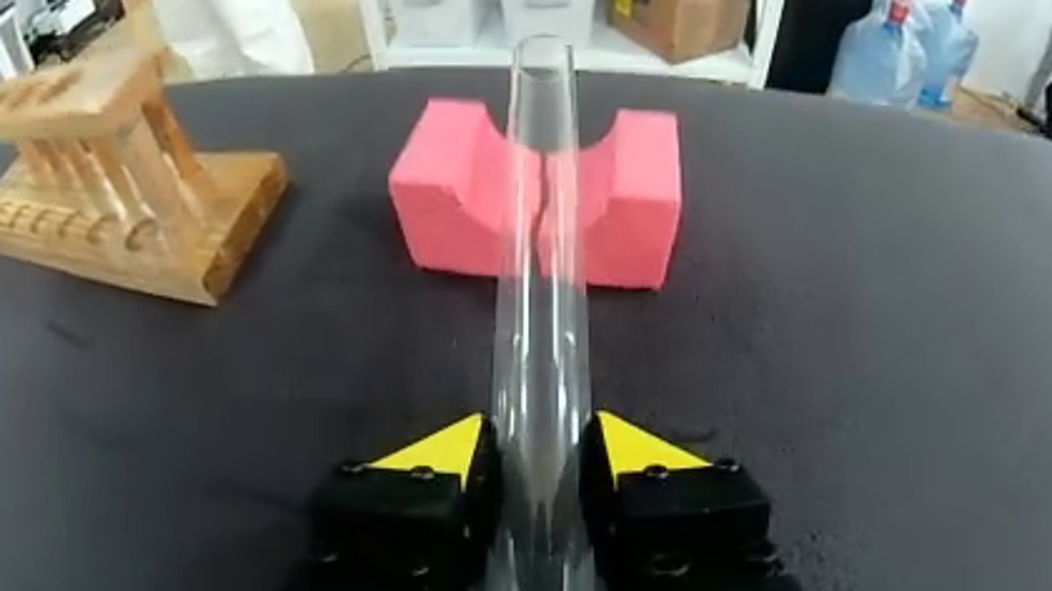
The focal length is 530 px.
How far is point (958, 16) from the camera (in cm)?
135.2
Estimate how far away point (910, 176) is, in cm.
21.1
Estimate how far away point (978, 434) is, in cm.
12.4
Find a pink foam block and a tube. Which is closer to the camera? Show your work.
Pink foam block: at (447, 181), depth ≈ 14.9 cm
Tube: at (542, 564), depth ≈ 9.1 cm
Compare the depths: 9.1 < 14.9
Closer: tube
